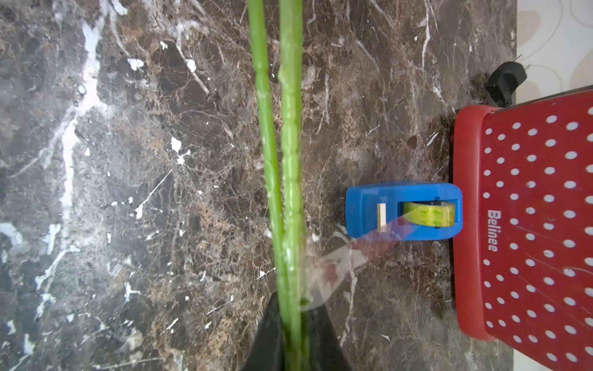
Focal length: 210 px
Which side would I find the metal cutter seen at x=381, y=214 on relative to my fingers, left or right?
right
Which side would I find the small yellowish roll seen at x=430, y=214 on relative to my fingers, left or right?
right
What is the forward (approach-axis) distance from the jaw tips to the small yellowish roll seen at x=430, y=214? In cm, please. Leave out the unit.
10.0
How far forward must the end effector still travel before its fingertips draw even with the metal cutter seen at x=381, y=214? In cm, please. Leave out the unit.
9.6
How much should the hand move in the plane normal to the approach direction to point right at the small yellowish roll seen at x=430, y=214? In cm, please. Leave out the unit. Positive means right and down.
12.4, 2.2
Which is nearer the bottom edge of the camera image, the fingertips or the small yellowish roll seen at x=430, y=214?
the fingertips
